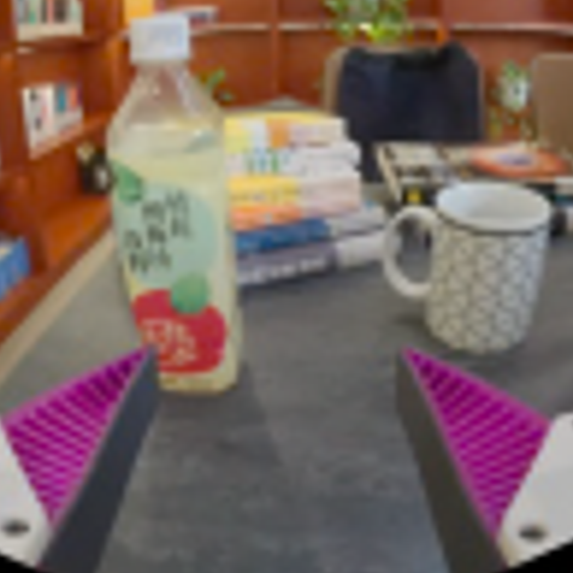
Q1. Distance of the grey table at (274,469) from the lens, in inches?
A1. 9.8 inches

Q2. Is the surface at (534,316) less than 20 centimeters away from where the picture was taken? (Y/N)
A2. N

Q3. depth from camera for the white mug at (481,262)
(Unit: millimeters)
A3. 286 millimeters

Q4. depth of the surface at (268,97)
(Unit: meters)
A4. 2.410 meters

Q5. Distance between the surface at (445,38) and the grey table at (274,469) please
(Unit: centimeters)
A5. 228.4 centimeters

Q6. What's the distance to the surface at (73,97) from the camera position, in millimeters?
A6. 2220 millimeters

